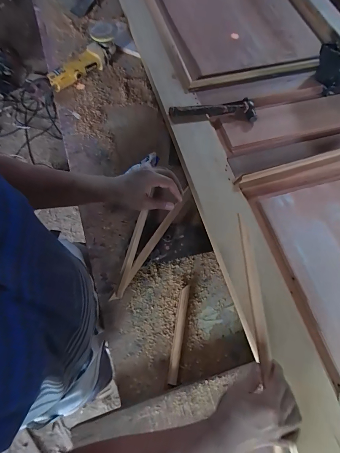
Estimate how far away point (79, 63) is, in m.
0.86
